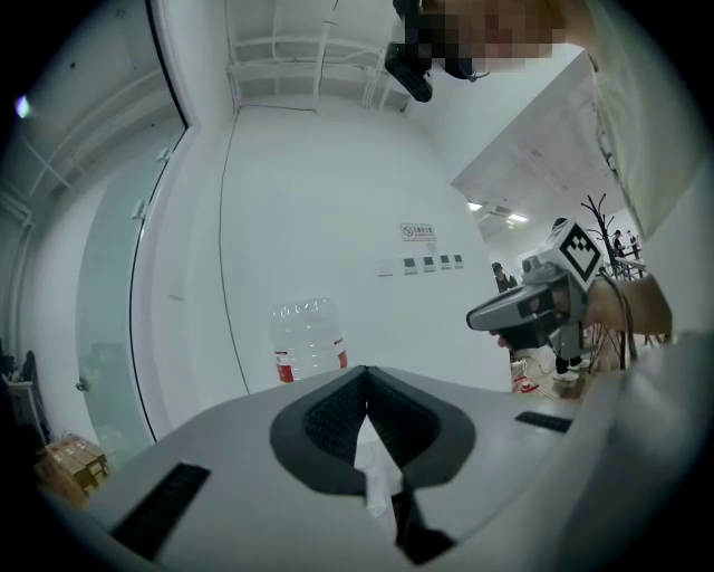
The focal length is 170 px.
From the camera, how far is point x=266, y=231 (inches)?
Measured from the camera, point x=266, y=231 is 29.2 inches away.
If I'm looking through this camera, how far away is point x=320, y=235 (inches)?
The image puts point x=320, y=235 at a depth of 31.9 inches.
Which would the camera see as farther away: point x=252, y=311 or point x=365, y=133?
For point x=252, y=311 versus point x=365, y=133, the deeper object is point x=365, y=133.
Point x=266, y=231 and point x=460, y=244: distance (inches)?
Taking depth into account, point x=266, y=231 and point x=460, y=244 are 47.2 inches apart.
